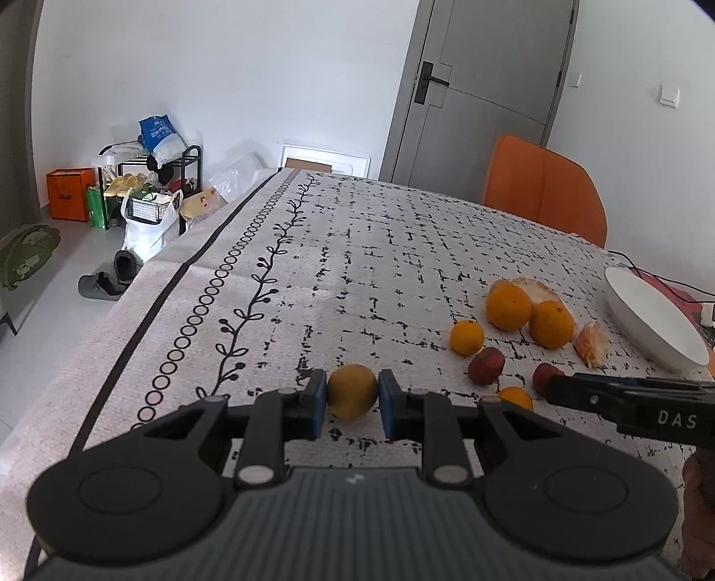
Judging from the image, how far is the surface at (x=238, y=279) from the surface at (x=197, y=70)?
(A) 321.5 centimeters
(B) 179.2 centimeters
(B)
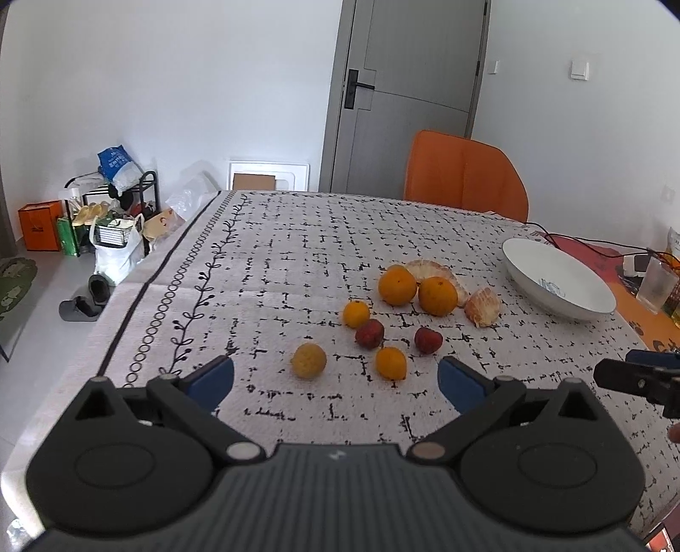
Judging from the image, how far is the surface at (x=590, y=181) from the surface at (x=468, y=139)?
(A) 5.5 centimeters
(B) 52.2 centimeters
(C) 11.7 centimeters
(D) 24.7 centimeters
(B)
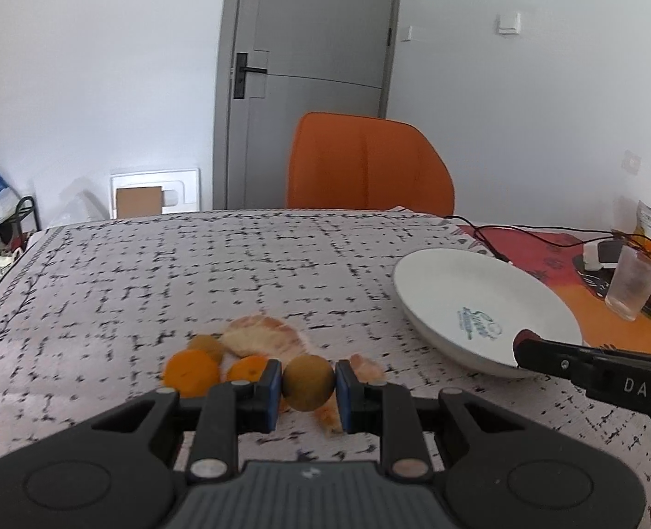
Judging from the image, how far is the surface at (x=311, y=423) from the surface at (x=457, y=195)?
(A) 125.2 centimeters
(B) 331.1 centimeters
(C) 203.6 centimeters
(A)
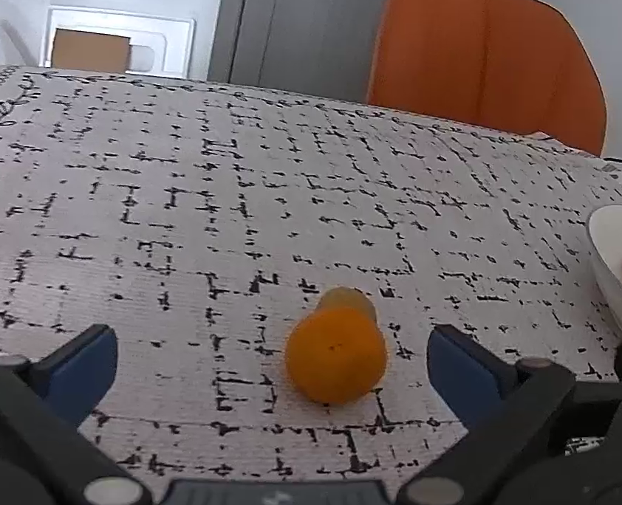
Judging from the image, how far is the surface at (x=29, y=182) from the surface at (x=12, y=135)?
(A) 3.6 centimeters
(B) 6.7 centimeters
(B)
